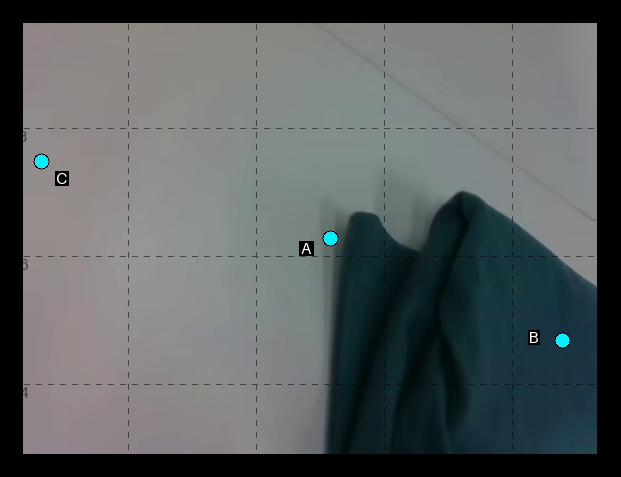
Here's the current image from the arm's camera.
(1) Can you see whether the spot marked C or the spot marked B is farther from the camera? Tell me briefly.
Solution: Probably the spot marked B.
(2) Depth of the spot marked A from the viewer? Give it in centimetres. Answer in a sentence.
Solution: Its depth is about 24.9 centimeters.
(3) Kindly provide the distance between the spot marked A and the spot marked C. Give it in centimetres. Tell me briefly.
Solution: Around 12.2 centimeters.
